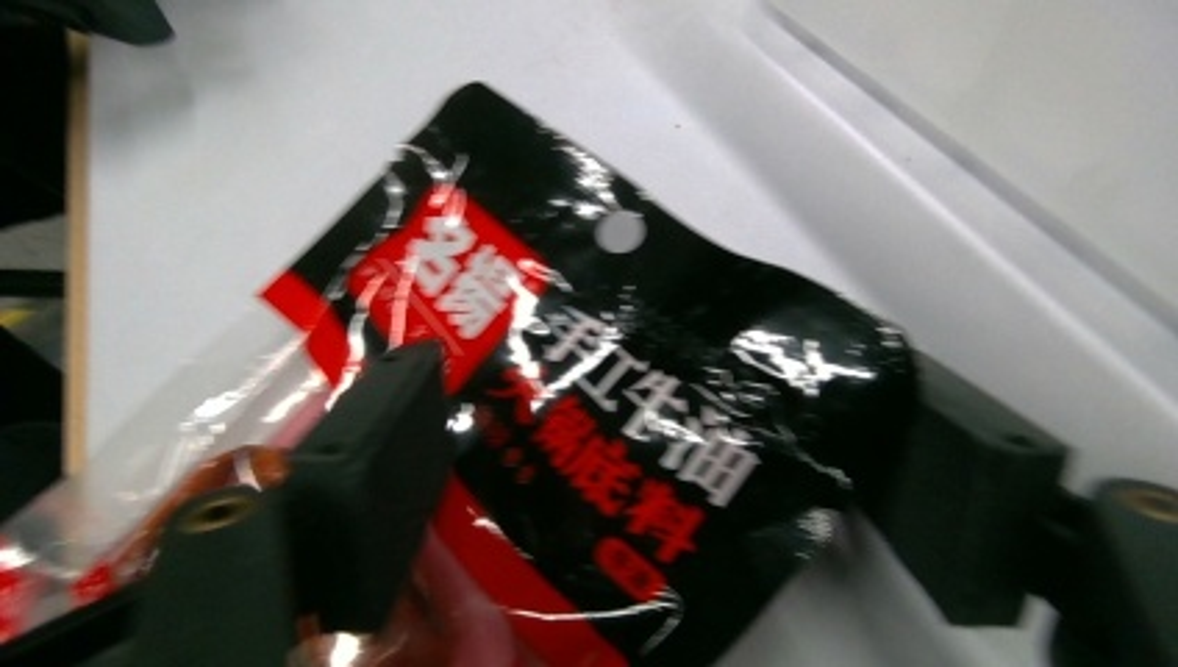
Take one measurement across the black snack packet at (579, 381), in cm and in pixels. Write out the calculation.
Real size: about 6.1 cm
Edges: (437, 528), (712, 245)
Size in the image = sqrt((712 - 437)^2 + (528 - 245)^2) = 395 px
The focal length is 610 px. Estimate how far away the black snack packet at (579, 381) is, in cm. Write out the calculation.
Depth = focal length * real size / size in the image = 610 * 6.1 / 395 = 9.4 cm
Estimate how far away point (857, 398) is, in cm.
7.9
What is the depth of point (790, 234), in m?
0.13
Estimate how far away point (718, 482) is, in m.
0.08
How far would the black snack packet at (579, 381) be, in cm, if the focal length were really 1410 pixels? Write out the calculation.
Depth = focal length * real size / size in the image = 1410 * 6.1 / 395 = 21.8 cm
